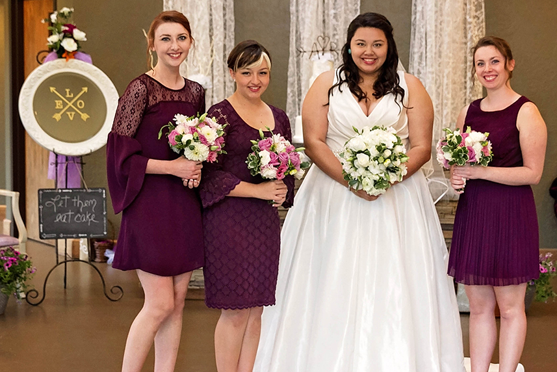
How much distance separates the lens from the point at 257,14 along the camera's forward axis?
7018 mm

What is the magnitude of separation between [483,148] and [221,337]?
1.28 meters

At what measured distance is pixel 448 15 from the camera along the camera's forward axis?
20.6ft

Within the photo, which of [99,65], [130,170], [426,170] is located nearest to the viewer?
[130,170]

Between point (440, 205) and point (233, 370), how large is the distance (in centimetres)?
331

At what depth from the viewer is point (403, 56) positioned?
692 cm

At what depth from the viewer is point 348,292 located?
3.27m

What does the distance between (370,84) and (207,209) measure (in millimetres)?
892

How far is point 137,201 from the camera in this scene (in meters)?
2.94

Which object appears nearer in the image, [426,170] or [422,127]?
[422,127]

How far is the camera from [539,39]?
268 inches

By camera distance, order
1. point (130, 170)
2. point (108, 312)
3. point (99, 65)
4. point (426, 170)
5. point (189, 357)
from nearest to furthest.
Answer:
1. point (130, 170)
2. point (189, 357)
3. point (108, 312)
4. point (426, 170)
5. point (99, 65)

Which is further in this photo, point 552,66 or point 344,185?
point 552,66

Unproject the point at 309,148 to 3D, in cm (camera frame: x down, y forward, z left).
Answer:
(-16, 337, -13)

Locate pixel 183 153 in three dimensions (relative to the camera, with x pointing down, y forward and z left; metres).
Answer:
(-0.12, 2.93, 0.35)

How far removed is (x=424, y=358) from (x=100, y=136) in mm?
3265

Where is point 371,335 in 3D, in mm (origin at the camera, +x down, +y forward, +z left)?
(614, 3223, -382)

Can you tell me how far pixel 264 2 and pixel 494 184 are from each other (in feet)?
14.0

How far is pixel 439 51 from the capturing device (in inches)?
249

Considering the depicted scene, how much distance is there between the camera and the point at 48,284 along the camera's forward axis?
19.9ft

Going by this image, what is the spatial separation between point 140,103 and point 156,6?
442cm

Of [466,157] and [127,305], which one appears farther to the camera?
[127,305]

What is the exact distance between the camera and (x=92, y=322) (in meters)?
4.93
